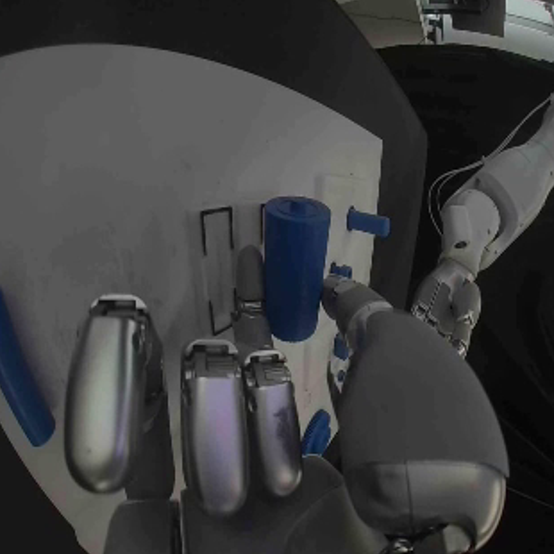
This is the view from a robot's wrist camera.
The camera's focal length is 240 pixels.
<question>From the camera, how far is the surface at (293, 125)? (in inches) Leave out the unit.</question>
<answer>6.7</answer>
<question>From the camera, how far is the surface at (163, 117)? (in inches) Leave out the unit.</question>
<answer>4.1</answer>
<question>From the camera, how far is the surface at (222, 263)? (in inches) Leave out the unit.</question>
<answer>5.7</answer>
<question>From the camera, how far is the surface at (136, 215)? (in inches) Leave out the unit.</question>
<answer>4.1</answer>
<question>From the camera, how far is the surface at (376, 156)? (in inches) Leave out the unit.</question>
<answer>11.5</answer>
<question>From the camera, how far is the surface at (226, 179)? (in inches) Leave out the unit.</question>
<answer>5.4</answer>
